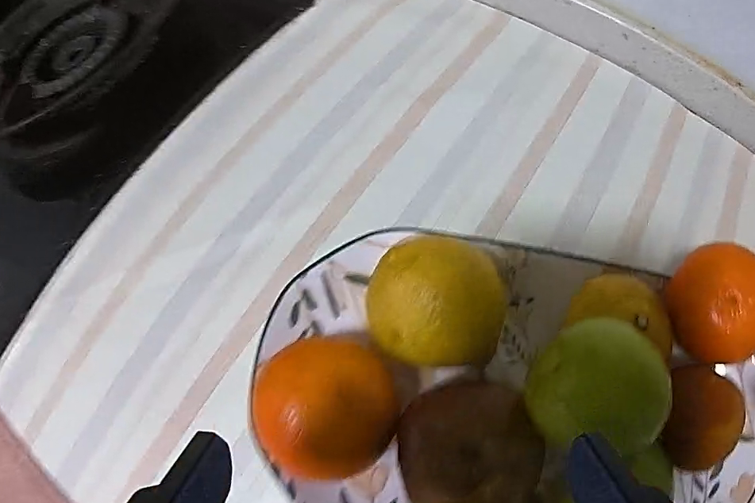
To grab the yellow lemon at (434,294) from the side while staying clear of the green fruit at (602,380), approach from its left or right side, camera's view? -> Left
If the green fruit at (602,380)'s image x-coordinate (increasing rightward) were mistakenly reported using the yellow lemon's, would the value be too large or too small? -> Too small
